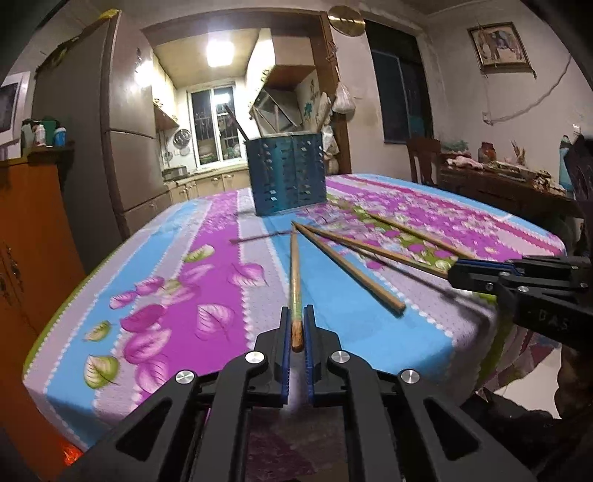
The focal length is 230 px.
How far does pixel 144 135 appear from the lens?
0.89 metres

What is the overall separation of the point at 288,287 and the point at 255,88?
9.277 ft

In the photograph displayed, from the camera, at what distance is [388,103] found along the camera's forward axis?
1.56 meters

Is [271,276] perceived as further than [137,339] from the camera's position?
Yes

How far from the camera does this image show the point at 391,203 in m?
0.40

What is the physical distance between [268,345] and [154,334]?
0.374ft

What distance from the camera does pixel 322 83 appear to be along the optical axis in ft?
4.87

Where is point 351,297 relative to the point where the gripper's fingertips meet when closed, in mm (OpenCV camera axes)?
(42, -1, 37)

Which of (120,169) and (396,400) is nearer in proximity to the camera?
(396,400)

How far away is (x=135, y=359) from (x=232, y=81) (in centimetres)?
397.4

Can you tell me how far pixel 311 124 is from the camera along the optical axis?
2.01m

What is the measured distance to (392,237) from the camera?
10.15 inches

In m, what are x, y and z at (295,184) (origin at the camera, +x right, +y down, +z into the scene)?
(-0.001, -0.121, 0.396)

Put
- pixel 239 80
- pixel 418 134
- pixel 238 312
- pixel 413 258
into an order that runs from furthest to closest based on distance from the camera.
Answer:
pixel 239 80 > pixel 418 134 > pixel 413 258 > pixel 238 312

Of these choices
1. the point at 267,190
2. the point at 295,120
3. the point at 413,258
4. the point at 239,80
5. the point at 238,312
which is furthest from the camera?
the point at 239,80

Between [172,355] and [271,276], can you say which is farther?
[271,276]

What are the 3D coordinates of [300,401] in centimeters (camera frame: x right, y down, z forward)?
(0.2, 7.4, 9.6)

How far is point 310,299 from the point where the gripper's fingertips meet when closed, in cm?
4.3

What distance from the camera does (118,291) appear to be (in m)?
0.21

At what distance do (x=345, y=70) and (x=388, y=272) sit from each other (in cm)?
182.0

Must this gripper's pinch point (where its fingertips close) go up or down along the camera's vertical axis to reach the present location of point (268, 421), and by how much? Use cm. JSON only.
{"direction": "down", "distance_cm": 4.9}

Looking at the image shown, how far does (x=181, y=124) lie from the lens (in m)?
2.77

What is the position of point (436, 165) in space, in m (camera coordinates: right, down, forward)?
(1.334, -0.833, 1.759)

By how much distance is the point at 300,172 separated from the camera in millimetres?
391

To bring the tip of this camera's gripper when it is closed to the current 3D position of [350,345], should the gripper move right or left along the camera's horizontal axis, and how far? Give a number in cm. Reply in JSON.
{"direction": "right", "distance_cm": 3.2}

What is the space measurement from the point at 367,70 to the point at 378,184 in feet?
4.99

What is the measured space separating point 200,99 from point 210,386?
13.097ft
